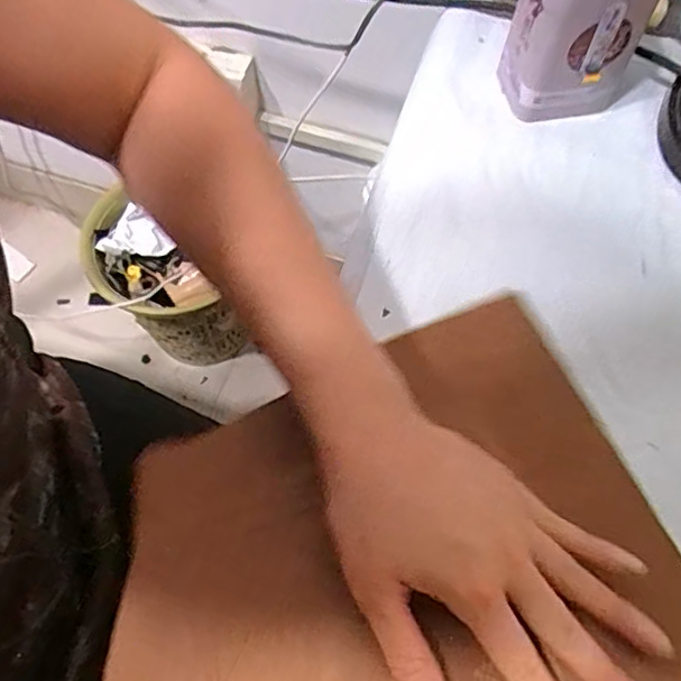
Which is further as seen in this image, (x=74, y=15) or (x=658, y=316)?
(x=658, y=316)

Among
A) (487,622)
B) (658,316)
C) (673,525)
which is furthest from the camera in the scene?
(658,316)

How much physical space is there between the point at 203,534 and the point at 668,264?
12.23 inches

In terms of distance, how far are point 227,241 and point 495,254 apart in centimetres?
17.4

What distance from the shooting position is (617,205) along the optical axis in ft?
1.369

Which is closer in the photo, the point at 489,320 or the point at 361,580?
the point at 361,580

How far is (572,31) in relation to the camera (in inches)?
15.31

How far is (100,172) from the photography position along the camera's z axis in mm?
1146

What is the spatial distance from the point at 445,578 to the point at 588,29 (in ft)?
1.064

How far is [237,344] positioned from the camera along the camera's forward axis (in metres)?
1.112

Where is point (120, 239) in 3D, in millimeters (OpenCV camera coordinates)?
(-312, -144, 932)

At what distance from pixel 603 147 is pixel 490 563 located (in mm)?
303

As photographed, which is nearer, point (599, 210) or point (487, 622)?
point (487, 622)

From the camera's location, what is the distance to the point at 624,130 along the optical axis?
1.482 ft

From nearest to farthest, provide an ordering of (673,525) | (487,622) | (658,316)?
(487,622) < (673,525) < (658,316)

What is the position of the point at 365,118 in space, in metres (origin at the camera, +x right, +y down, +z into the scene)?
(0.031, -0.277, 0.809)

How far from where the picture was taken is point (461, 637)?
1.004 ft

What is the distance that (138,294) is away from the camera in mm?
923

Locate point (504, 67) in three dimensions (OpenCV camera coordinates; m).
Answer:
(0.115, -0.191, 0.453)

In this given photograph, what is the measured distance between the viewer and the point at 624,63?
1.396 ft

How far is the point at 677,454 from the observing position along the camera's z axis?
0.354 metres

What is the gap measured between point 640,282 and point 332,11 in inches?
12.75

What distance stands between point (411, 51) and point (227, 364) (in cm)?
67.5
